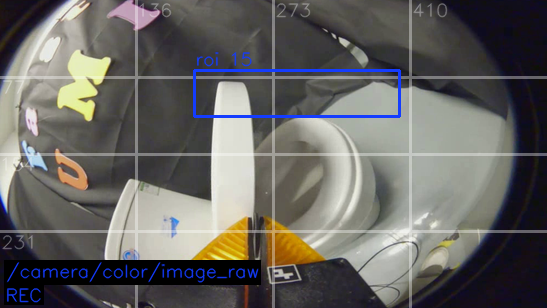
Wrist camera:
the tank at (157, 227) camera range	40.1 cm.
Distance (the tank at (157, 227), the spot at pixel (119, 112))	74.1 cm.
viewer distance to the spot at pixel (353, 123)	69.4 cm.
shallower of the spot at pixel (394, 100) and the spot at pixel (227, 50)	The spot at pixel (394, 100).
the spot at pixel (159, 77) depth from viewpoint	67.0 cm.
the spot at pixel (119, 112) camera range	64.5 cm.
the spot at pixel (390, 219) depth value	40.7 cm.
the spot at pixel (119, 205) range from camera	35.9 cm.
